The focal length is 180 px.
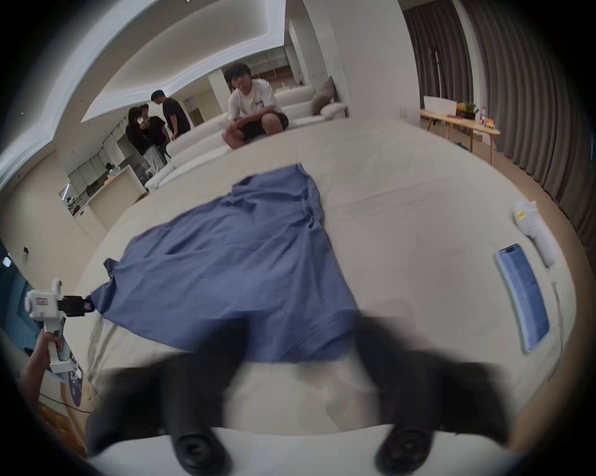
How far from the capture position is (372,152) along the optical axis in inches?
15.89

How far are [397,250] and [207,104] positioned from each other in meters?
7.544

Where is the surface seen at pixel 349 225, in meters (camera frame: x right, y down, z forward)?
(0.077, -0.019, 0.254)

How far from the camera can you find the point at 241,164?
60.5 cm

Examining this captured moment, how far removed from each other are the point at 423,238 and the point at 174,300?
0.383 meters

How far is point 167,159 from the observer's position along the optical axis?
7.126ft

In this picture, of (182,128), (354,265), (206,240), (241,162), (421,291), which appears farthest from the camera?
(182,128)

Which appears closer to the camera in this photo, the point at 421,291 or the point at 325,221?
the point at 421,291

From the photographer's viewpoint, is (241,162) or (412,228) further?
(241,162)

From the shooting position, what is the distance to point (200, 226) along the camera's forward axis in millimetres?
331

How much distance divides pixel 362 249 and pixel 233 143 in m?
1.736

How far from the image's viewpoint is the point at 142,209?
2.342 feet

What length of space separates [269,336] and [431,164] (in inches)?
18.17

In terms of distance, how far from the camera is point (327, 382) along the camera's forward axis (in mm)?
130

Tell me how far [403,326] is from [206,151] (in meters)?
2.690

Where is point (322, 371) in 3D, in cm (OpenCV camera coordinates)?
(2.4, 12.9, 13.8)

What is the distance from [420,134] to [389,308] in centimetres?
61.6

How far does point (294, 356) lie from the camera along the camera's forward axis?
14.9 cm

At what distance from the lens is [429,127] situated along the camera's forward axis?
122.6 centimetres

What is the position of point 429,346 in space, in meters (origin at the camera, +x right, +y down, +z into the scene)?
(0.130, 0.107, 0.120)

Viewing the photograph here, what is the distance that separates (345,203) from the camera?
290mm

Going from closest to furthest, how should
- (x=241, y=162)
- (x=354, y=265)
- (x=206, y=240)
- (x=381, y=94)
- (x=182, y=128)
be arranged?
(x=354, y=265) → (x=206, y=240) → (x=241, y=162) → (x=381, y=94) → (x=182, y=128)
